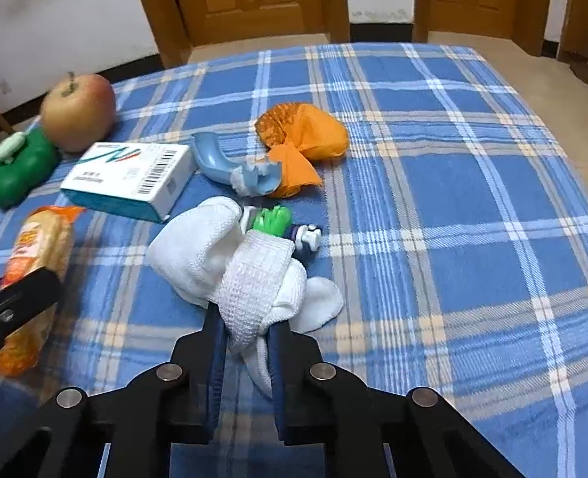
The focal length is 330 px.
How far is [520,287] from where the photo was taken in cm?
13.8

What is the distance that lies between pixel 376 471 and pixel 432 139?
0.668 feet

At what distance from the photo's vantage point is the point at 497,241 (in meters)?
0.155

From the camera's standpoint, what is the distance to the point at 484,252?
0.152 meters

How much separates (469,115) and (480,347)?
177mm

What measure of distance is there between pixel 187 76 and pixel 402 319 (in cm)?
29.7

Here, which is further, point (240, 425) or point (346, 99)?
point (346, 99)

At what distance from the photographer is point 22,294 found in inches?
4.15

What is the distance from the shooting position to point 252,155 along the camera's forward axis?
207 millimetres

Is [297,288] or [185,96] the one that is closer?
[297,288]

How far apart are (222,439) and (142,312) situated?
75 millimetres

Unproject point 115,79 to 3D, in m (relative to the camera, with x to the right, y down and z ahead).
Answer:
(-0.980, -0.900, 1.492)

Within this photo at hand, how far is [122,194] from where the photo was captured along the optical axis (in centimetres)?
17.2

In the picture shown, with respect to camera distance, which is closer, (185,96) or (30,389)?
(30,389)

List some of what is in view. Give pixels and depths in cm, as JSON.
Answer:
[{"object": "small green toy", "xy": [273, 221], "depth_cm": 13.8}, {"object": "white crumpled cloth", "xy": [251, 280], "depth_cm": 11.4}]

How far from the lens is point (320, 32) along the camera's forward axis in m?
1.586

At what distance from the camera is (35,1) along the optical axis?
37.79 inches

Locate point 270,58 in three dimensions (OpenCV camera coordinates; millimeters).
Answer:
(-19, -179, 293)
